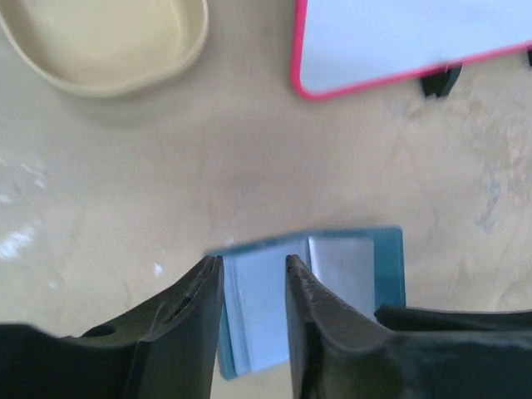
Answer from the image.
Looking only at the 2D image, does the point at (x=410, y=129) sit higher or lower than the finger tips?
Higher
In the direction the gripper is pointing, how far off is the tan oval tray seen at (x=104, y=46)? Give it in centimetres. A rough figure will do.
14 cm
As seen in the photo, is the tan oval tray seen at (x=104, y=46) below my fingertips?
No
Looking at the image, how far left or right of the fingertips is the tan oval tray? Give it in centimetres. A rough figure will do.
Left by 10 cm
